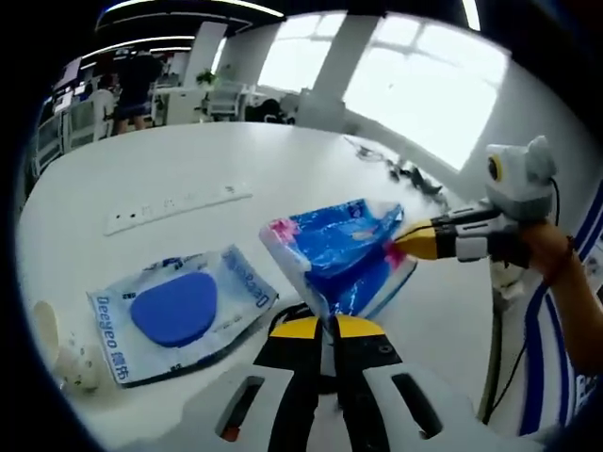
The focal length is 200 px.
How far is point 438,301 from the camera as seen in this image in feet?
1.04

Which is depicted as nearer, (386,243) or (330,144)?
(386,243)

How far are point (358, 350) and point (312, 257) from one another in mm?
79

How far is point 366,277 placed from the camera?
6.16 inches

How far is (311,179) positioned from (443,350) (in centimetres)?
48.1

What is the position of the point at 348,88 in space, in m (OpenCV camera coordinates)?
(0.352, -1.892, 2.149)

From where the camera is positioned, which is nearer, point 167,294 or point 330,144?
point 167,294

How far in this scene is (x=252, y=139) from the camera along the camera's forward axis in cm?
61.9

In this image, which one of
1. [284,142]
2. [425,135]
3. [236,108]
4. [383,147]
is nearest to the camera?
[284,142]

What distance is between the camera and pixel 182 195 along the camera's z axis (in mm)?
295

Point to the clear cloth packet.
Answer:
[179, 311]

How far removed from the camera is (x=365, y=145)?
3.980 ft

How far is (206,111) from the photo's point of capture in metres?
2.14

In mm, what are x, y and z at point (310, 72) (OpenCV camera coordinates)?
(-177, -2533, 2430)

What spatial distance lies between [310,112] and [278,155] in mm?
806

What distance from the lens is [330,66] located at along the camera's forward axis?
7.013 ft

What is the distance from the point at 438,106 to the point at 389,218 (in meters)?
2.24

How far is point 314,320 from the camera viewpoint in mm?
101
